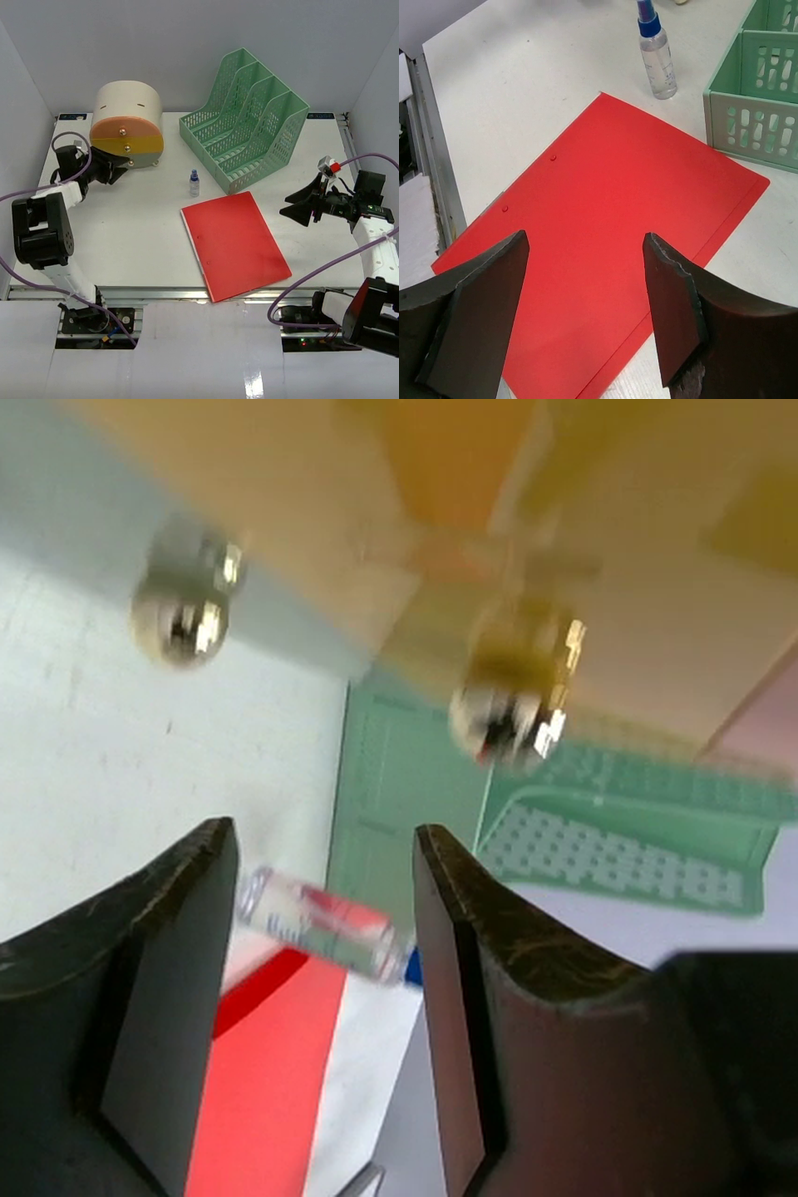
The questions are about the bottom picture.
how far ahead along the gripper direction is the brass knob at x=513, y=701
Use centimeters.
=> In the pointing direction, the distance still to close between the jaws and the brass knob at x=513, y=701 is 1.1 cm.
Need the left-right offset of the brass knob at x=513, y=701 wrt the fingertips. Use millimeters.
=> With respect to the gripper tips, the lateral displacement of the brass knob at x=513, y=701 is 35 mm to the right.
